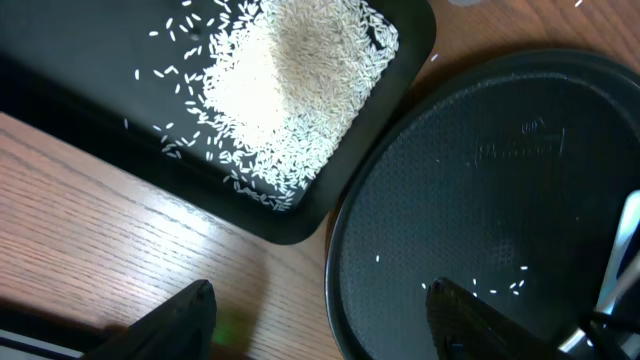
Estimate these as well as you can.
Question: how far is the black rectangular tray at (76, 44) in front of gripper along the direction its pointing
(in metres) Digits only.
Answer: 0.153

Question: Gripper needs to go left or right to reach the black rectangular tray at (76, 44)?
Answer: left

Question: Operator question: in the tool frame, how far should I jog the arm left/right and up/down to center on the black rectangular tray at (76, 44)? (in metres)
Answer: left by 0.158 / up by 0.060

